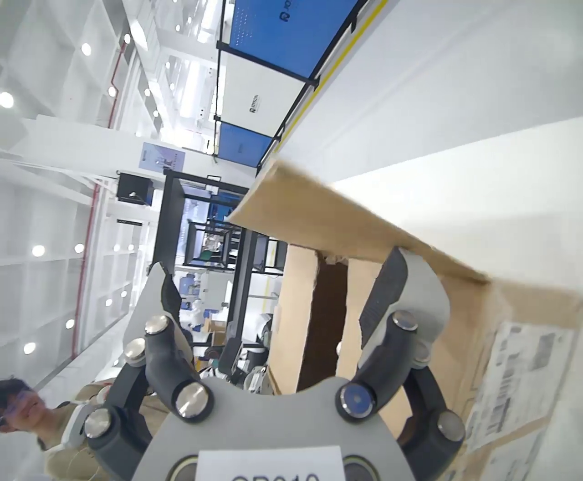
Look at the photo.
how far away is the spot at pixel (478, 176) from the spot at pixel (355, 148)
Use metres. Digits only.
1.55
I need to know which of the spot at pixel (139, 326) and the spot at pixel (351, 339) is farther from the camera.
spot at pixel (351, 339)
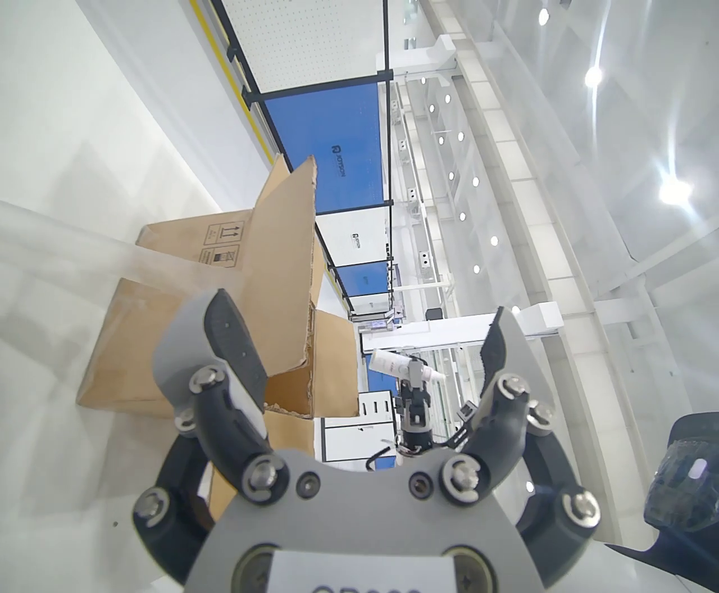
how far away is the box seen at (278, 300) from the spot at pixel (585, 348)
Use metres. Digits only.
5.54
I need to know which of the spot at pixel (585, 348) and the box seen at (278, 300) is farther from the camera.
spot at pixel (585, 348)
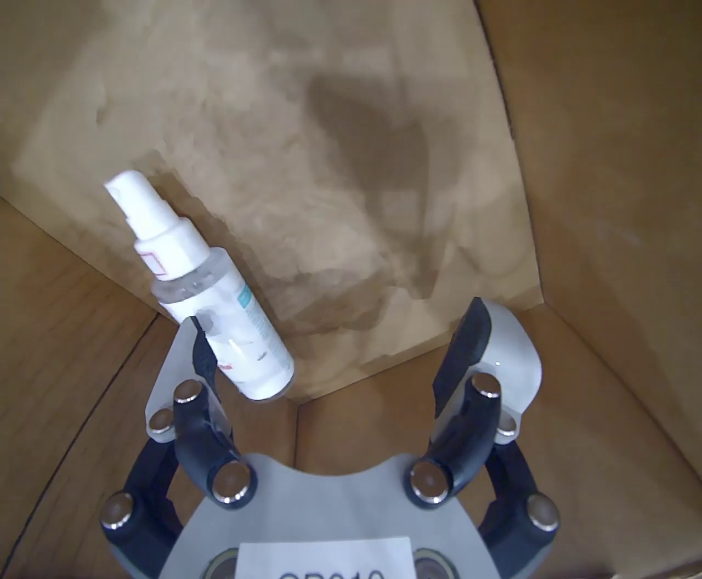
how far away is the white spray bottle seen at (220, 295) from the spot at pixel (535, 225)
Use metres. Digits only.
0.17
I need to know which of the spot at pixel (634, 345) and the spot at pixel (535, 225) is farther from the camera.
spot at pixel (535, 225)
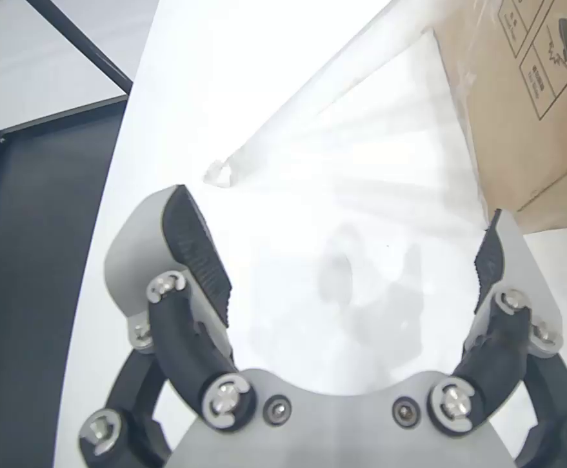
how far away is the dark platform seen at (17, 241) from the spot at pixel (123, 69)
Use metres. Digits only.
1.00
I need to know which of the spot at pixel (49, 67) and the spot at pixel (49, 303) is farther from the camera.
spot at pixel (49, 67)
